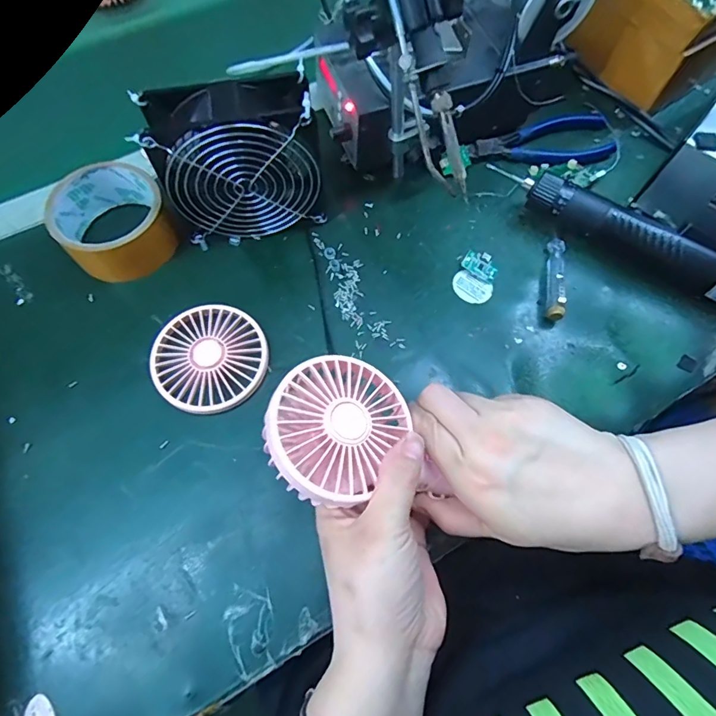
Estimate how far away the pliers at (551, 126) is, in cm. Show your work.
Edges: (470, 157), (615, 142)
Physical size across the line of sight ≈ 14.0 cm
Size in the image = √((615 − 470)² + (157 − 142)²) = 146 px
Focal length ≈ 470 px
Depth = focal length × physical size ÷ size in the image = 470 × 14.0 ÷ 146 = 45.1 cm
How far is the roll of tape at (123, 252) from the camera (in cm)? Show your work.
Edges: (87, 165), (129, 281)
Physical size across the line of sight ≈ 10.3 cm
Size in the image = √((129 − 87)² + (281 − 165)²) = 123 px
Depth = focal length × physical size ÷ size in the image = 470 × 10.3 ÷ 123 = 39.4 cm
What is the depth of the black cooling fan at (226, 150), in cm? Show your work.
Edges: (126, 140), (315, 118)
Physical size across the line of sight ≈ 15.0 cm
Size in the image = √((315 − 126)² + (140 − 118)²) = 190 px
Depth = focal length × physical size ÷ size in the image = 470 × 15.0 ÷ 190 = 37.1 cm
